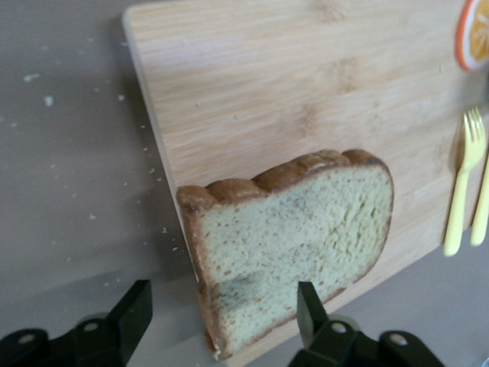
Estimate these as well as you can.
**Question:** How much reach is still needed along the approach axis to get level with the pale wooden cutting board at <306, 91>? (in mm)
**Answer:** 8 mm.

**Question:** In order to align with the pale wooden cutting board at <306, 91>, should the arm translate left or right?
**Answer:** Right.

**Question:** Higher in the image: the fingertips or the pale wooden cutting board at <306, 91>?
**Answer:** The pale wooden cutting board at <306, 91>.

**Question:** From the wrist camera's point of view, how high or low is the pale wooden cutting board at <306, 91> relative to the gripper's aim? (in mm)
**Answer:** Up by 110 mm.

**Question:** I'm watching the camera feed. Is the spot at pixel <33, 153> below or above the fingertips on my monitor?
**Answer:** Above.

